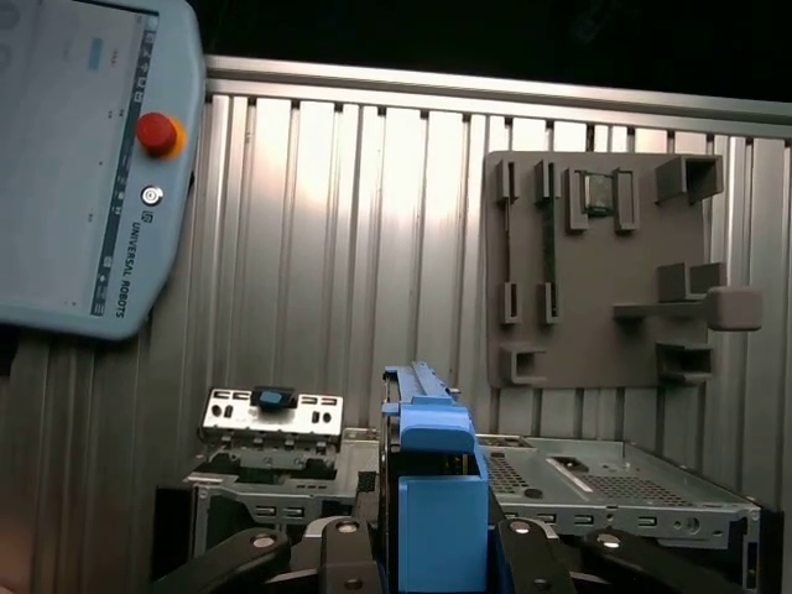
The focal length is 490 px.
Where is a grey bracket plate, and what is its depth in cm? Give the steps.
Location: (553, 333)
Endpoints: (603, 155), (603, 386)
Span in the image = 386 − 155 = 231 px
True span ≈ 21.6 cm
Distance = focal length × true span / span in the image = 490 × 21.6 / 231 = 45.8 cm
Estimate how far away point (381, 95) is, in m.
0.46
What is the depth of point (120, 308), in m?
0.40
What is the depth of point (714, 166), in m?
0.42
